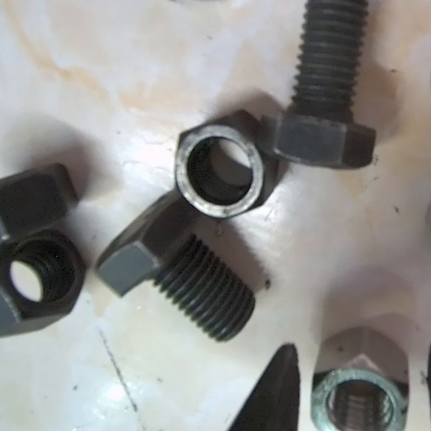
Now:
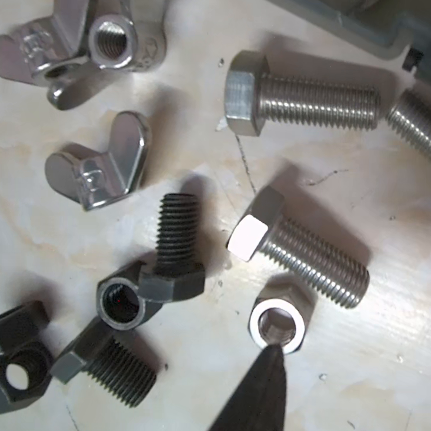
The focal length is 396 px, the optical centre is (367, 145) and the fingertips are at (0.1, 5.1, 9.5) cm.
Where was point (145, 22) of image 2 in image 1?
out of view
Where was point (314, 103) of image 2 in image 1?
out of view
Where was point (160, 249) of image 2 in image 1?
[309, 74]
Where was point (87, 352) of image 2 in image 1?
[163, 246]
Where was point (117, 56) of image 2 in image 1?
out of view
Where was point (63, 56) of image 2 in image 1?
out of view
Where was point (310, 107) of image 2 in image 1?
out of view
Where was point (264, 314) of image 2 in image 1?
out of view
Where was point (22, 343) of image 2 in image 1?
[37, 226]
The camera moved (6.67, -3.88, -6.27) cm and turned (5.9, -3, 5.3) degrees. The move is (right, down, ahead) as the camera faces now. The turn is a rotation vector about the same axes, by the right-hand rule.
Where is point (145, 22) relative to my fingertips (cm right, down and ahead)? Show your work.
Match in image 1: out of view, so can't triangulate
Depth: about 13.9 cm
Right of the camera: about -7.8 cm
Down from the camera: about -4.0 cm
From the fingertips = (right, down, depth) - fingertips = (-7.8, -4.0, 13.9) - (0.1, 5.1, 9.5) = (-7.9, -9.1, 4.4) cm
Between the fingers? no
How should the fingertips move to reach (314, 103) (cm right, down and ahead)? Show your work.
Match in image 1: out of view, so can't triangulate
Depth: about 13.3 cm
Right of the camera = (x - centre x) * depth / focal length = (314 - 367) * 13.3 / 396 = -1.8 cm
Down from the camera = (y - centre y) * depth / focal length = (103 - 145) * 13.3 / 396 = -1.4 cm
From the fingertips = (right, down, depth) - fingertips = (-1.8, -1.4, 13.3) - (0.1, 5.1, 9.5) = (-1.9, -6.5, 3.8) cm
Between the fingers? no
